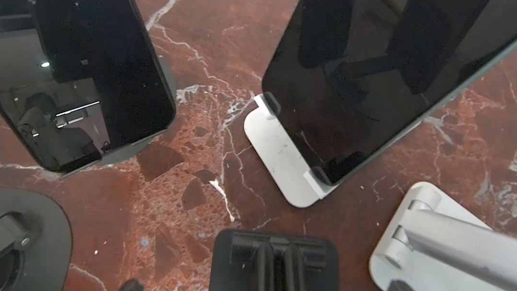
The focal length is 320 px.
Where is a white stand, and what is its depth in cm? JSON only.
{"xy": [302, 190], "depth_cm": 19.5}
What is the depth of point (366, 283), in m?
0.18
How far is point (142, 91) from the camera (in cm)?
16.5
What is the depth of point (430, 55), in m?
0.11
